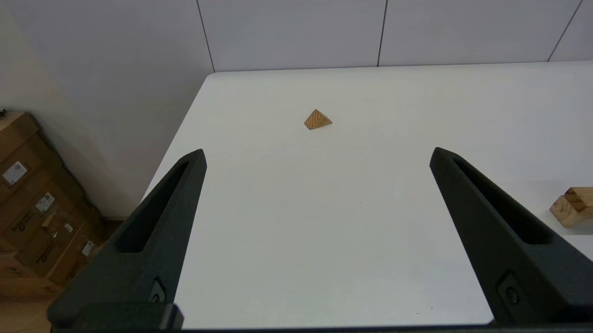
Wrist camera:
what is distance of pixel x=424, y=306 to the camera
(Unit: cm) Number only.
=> 31
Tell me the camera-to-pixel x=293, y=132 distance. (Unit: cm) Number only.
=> 53
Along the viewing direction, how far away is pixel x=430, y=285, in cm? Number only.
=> 33
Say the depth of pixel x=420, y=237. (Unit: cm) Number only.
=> 37
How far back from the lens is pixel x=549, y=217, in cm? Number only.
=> 39
